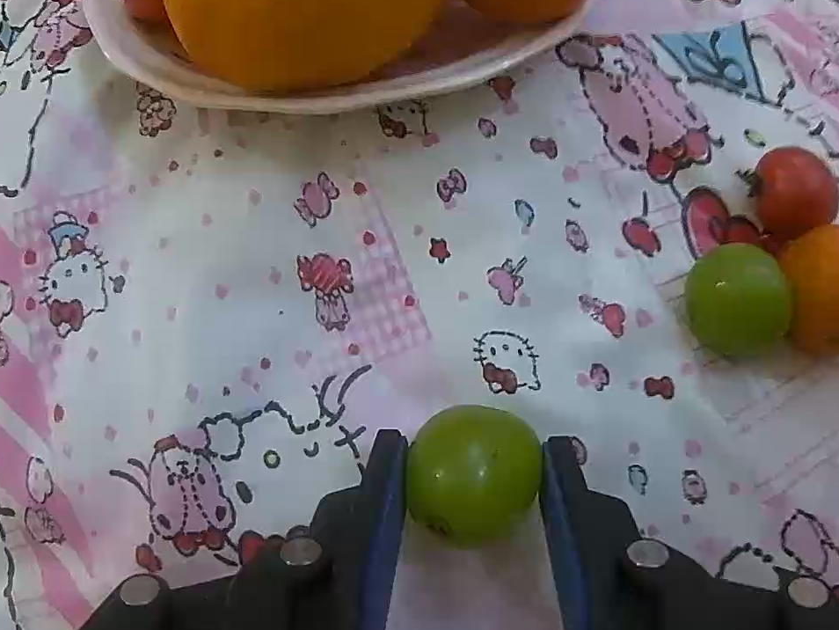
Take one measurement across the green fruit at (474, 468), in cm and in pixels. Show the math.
True size: about 3.1 cm
Edges: (474, 406), (474, 544)
Size in the image = 544 - 406 = 138 px
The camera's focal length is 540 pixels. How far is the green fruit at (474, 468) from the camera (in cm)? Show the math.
Depth = focal length * true size / size in the image = 540 * 3.1 / 138 = 12.1 cm
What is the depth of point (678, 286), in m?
0.161
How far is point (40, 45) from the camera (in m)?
0.145
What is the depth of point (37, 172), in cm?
13.1
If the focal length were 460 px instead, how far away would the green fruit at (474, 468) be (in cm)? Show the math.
Depth = focal length * true size / size in the image = 460 * 3.1 / 138 = 10.3 cm
